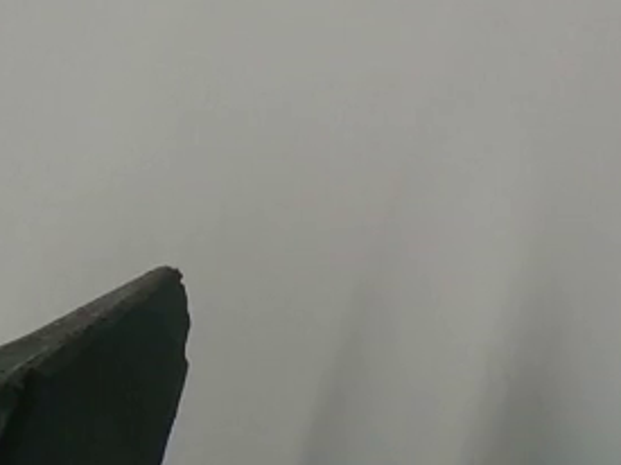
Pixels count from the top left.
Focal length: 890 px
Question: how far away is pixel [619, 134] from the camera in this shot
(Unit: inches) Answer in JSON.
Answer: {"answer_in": 10}

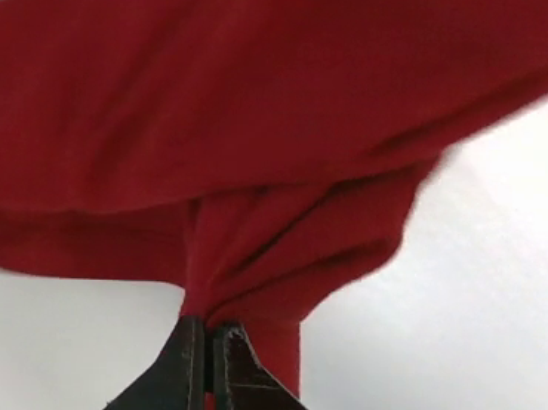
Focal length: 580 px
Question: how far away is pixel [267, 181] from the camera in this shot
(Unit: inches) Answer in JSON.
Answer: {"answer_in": 7}

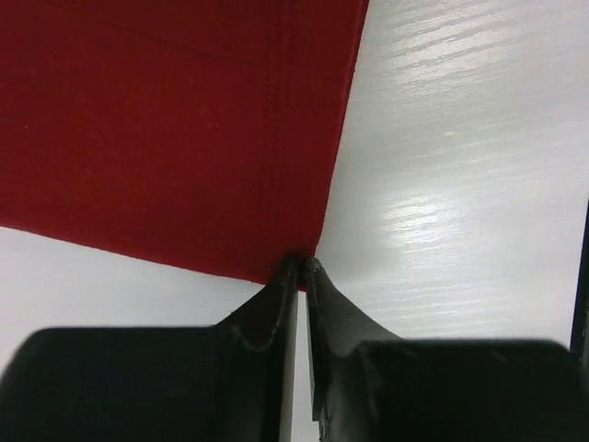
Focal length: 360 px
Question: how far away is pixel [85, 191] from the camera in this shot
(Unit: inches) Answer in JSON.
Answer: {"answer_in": 6}

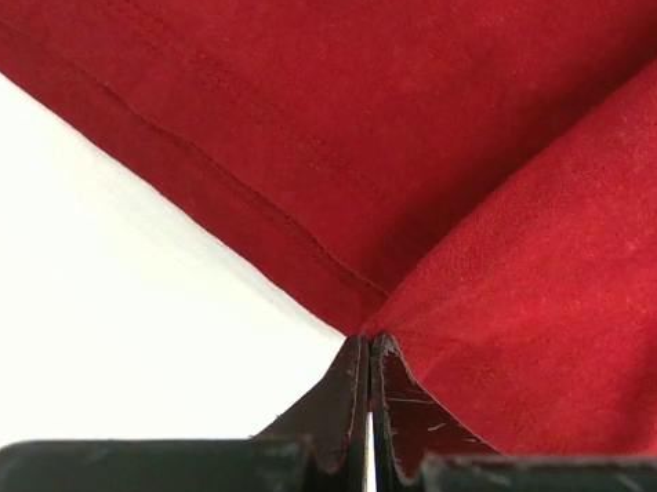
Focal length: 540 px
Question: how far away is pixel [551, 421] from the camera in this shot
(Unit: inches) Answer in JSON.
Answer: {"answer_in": 7}

